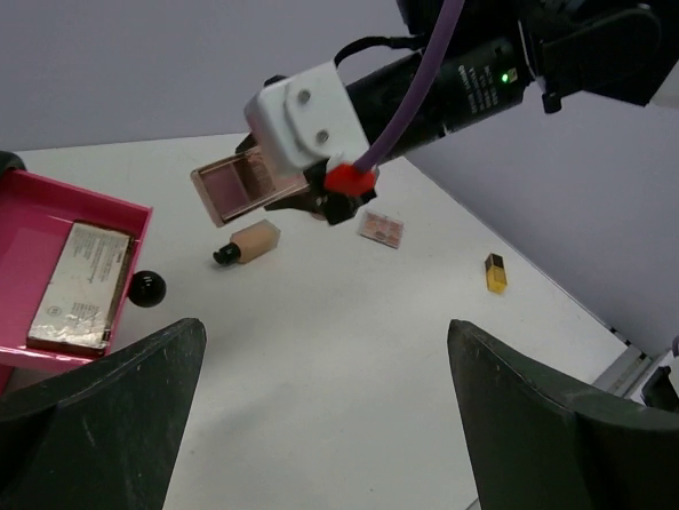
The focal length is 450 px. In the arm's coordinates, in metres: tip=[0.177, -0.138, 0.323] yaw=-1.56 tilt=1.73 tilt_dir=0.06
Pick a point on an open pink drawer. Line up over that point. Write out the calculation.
Open pink drawer: at (17, 229)
Going straight down, the gripper lands: below the picture
Error right in the picture ≈ -0.218 m
Error up in the picture ≈ 0.195 m
Picture right, in the arm's axes = (cos(yaw), sin(yaw)) = (cos(-1.56), sin(-1.56)) = (0.011, -1.000)
Picture up, in the arm's axes = (-sin(yaw), cos(yaw)) = (1.000, 0.011)
Move = error right × picture right + error up × picture up = -0.218 × (0.011, -1.000) + 0.195 × (1.000, 0.011) = (0.193, 0.220) m
Goal = tip + move = (0.177, -0.138) + (0.193, 0.220) = (0.370, 0.082) m
Distance to move = √(0.193² + 0.220²) = 0.293 m
Lined up already (within 0.02 m)? 0.293 ≥ 0.02, so no
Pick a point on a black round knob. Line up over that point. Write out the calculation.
Black round knob: at (146, 288)
Going straight down, the gripper lands: below the picture
Error right in the picture ≈ -0.104 m
Error up in the picture ≈ 0.159 m
Picture right, in the arm's axes = (cos(yaw), sin(yaw)) = (cos(-1.56), sin(-1.56)) = (0.011, -1.000)
Picture up, in the arm's axes = (-sin(yaw), cos(yaw)) = (1.000, 0.011)
Move = error right × picture right + error up × picture up = -0.104 × (0.011, -1.000) + 0.159 × (1.000, 0.011) = (0.158, 0.106) m
Goal = tip + move = (0.177, -0.138) + (0.158, 0.106) = (0.335, -0.032) m
Distance to move = √(0.158² + 0.106²) = 0.190 m
Lined up already (within 0.02 m)? 0.190 ≥ 0.02, so no
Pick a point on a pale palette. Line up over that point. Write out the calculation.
Pale palette: at (80, 286)
Going straight down, the gripper lands: below the picture
Error right in the picture ≈ -0.153 m
Error up in the picture ≈ 0.155 m
Picture right, in the arm's axes = (cos(yaw), sin(yaw)) = (cos(-1.56), sin(-1.56)) = (0.011, -1.000)
Picture up, in the arm's axes = (-sin(yaw), cos(yaw)) = (1.000, 0.011)
Move = error right × picture right + error up × picture up = -0.153 × (0.011, -1.000) + 0.155 × (1.000, 0.011) = (0.153, 0.155) m
Goal = tip + move = (0.177, -0.138) + (0.153, 0.155) = (0.330, 0.017) m
Distance to move = √(0.153² + 0.155²) = 0.218 m
Lined up already (within 0.02 m)? 0.218 ≥ 0.02, so no
